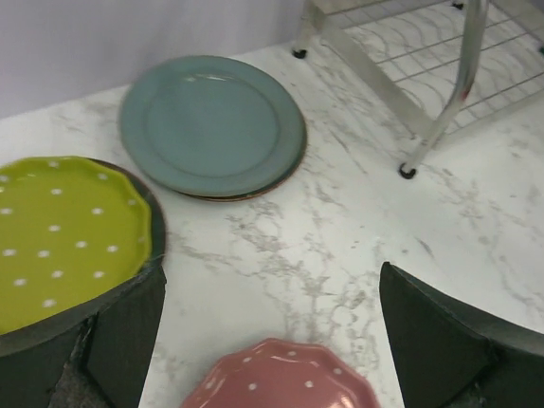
The lime plate near (46, 237) sideways from the fingers: how far?
A: 22.3 cm to the left
B: 22.3 cm to the right
-> A
Report the distance the lime plate near (46, 237) lies ahead of the fingertips along the gripper's heading.
A: 4.8 cm
B: 14.5 cm
C: 10.0 cm
D: 7.0 cm
-> B
